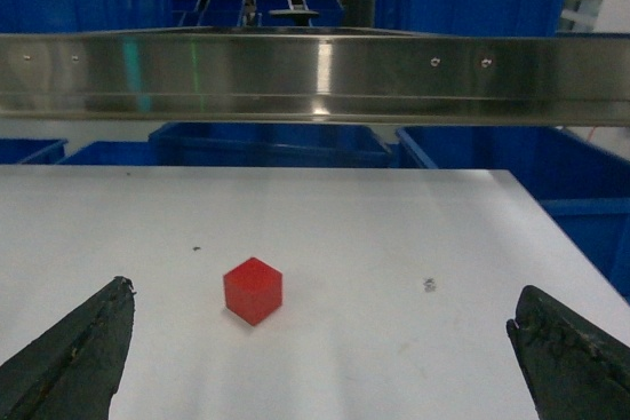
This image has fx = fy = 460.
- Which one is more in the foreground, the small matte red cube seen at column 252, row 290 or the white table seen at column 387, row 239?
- The small matte red cube is in front.
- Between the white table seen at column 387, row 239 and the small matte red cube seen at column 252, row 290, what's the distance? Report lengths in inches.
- roughly 7.0 inches
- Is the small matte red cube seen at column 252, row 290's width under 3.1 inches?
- Yes.
